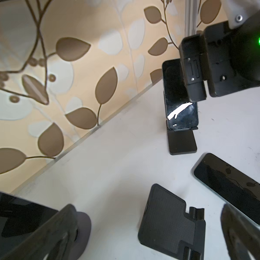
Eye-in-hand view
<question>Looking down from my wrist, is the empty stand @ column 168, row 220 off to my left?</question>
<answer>no</answer>
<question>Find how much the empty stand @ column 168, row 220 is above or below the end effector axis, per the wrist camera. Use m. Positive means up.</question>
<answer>-0.109</answer>
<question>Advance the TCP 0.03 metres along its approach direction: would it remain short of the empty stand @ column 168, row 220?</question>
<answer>yes</answer>
